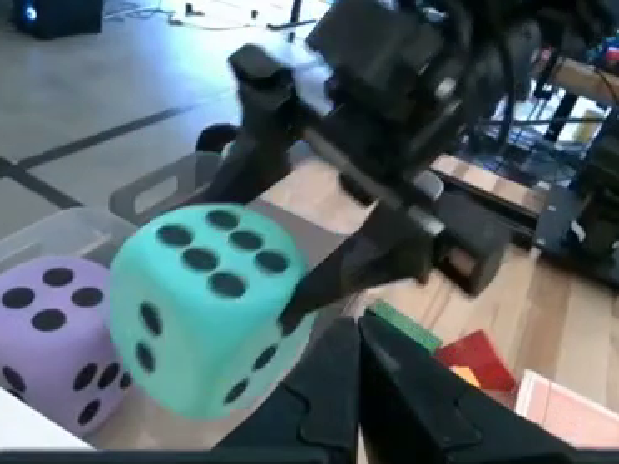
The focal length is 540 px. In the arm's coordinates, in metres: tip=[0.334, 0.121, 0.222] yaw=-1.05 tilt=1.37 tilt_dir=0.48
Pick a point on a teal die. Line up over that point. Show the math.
Teal die: pixel (213, 310)
Where the gripper would land: below the picture
Error right in the picture: about -0.037 m
Error up in the picture: about 0.098 m
Picture right, in the arm's axes = (cos(yaw), sin(yaw)) = (cos(-1.05), sin(-1.05)) = (0.498, -0.867)
Picture up, in the arm's axes = (-sin(yaw), cos(yaw)) = (0.867, 0.498)
Move = error right * picture right + error up * picture up = -0.037 * (0.498, -0.867) + 0.098 * (0.867, 0.498) = (0.067, 0.081) m
Target = tip + move = (0.334, 0.121) + (0.067, 0.081) = (0.401, 0.202) m
Distance to move = sqrt(0.067^2 + 0.081^2) = 0.105 m
Lined up before the move (within 0.02 m)? 0.105 >= 0.02, so no
